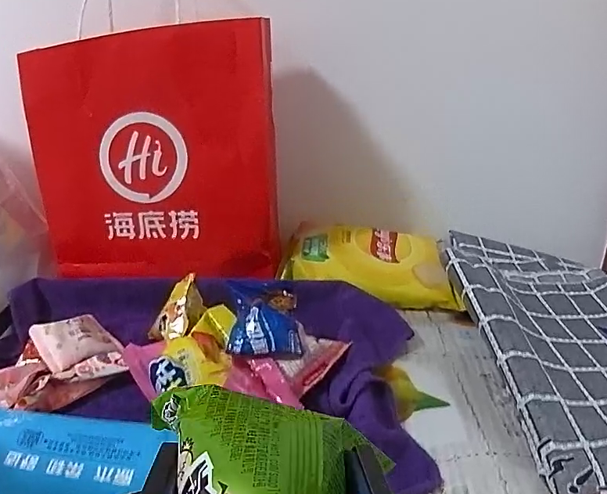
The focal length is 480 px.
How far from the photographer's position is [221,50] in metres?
0.370

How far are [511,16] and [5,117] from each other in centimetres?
61.1

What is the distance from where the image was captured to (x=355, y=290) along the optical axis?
1.407 feet

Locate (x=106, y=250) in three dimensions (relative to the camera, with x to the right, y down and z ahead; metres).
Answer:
(-0.193, -0.001, 0.451)

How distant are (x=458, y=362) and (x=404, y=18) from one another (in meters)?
0.365

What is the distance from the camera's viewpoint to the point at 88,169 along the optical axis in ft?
1.370

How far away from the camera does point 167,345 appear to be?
303mm

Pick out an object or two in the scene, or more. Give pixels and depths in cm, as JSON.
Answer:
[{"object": "green snack bag", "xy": [257, 492], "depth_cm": 7.7}, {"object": "yellow chip bag", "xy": [367, 261], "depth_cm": 48.0}]

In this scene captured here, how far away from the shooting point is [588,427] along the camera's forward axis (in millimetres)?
284

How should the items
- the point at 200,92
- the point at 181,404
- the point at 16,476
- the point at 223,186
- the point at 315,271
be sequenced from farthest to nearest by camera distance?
the point at 315,271 → the point at 223,186 → the point at 200,92 → the point at 16,476 → the point at 181,404

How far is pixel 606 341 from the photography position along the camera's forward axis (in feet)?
1.313

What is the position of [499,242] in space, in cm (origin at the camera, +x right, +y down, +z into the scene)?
(24.0, -1.3, 55.9)

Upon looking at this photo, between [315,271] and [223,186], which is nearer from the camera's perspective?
[223,186]

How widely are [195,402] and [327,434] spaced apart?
0.031m

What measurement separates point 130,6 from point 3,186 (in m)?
0.243

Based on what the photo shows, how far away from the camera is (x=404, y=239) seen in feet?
1.698

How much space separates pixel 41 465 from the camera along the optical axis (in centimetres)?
20.7

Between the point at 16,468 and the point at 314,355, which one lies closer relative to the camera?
the point at 16,468
